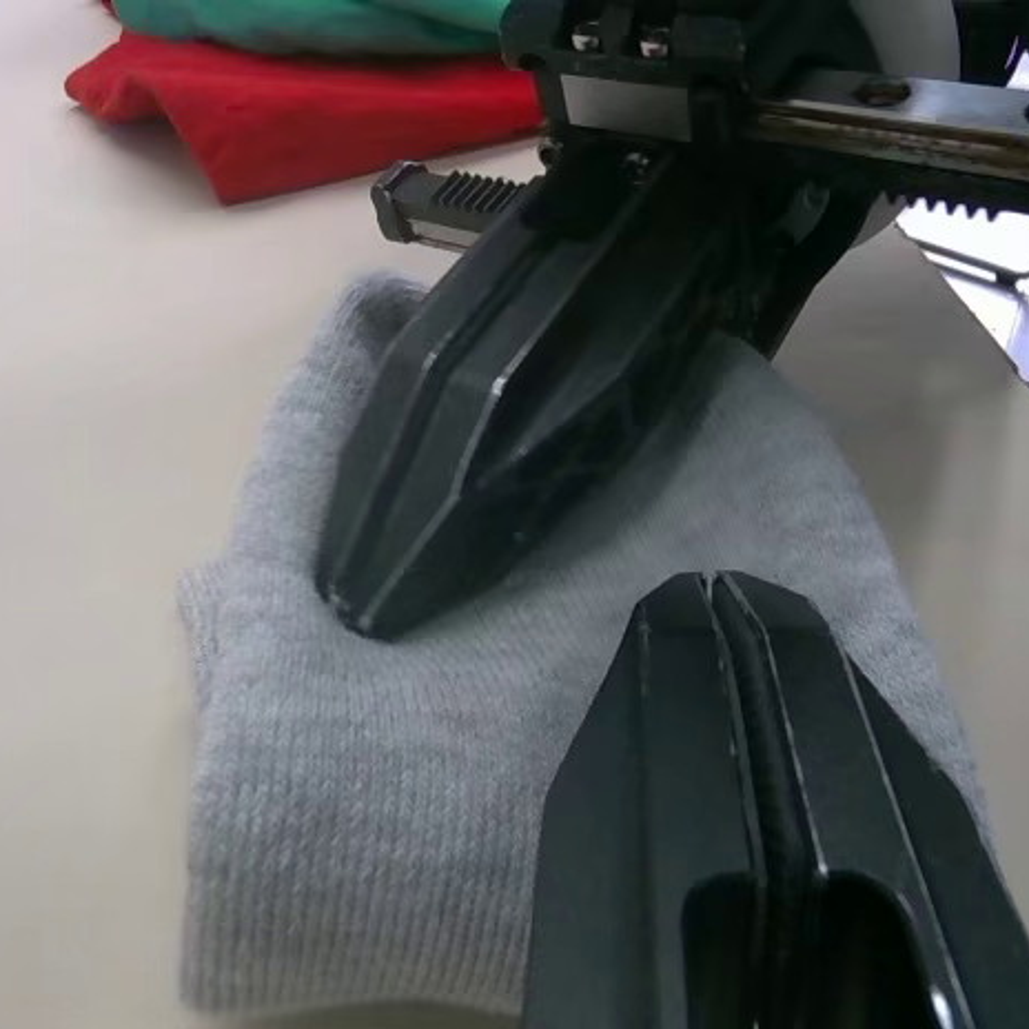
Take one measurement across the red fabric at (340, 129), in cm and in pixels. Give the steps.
True size ≈ 12.3 cm
Edges: (92, 111), (497, 141)
Size in the image = √((497 − 92)² + (141 − 111)²) = 406 px
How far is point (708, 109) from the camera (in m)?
0.119
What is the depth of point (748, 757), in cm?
6.6
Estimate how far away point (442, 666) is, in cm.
9.9
